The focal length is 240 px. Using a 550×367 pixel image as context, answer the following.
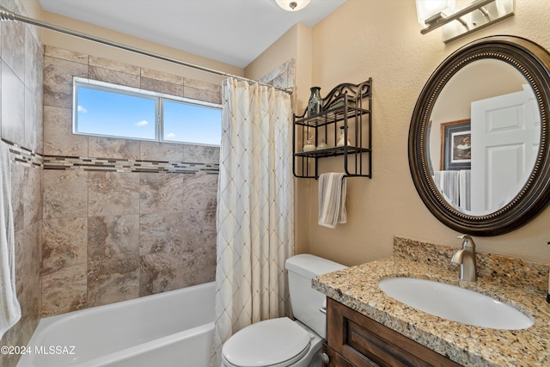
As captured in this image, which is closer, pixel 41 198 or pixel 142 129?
pixel 41 198

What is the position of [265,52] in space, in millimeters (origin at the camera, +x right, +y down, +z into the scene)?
(-94, -1240, 2316)

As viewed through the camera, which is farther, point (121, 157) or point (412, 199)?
point (121, 157)

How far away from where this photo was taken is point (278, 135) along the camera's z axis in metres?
1.83

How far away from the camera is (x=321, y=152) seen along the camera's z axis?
1.67 metres

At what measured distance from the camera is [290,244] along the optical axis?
6.04ft

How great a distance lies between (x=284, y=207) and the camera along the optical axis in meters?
1.83

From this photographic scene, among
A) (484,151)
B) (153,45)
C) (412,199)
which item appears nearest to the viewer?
(484,151)

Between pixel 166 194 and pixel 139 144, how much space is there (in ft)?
1.58

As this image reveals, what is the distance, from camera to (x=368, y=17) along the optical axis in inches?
59.5

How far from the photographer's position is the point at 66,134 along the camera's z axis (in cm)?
182

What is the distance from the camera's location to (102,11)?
1796 mm

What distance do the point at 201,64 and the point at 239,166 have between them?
4.69ft

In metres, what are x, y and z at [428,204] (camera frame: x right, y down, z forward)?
(0.75, 0.10, 1.19)

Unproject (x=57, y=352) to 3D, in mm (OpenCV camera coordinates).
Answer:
(-1407, 1094, 1576)

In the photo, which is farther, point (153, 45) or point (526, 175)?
point (153, 45)

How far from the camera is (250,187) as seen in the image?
1653 millimetres

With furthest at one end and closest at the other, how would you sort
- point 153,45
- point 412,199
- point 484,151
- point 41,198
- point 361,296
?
point 153,45, point 41,198, point 412,199, point 484,151, point 361,296

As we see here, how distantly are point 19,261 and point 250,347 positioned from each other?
1.30 meters

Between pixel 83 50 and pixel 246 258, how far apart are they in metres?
2.02

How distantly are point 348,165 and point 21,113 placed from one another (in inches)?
75.0

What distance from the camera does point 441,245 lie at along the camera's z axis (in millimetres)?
1146

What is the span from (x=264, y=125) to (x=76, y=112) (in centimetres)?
154
